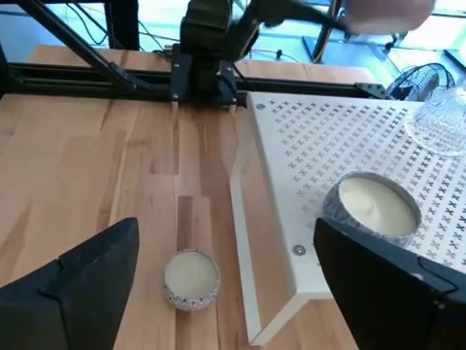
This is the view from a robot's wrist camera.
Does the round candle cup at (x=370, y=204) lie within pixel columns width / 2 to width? yes
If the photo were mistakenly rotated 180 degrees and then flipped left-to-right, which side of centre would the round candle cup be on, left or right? right
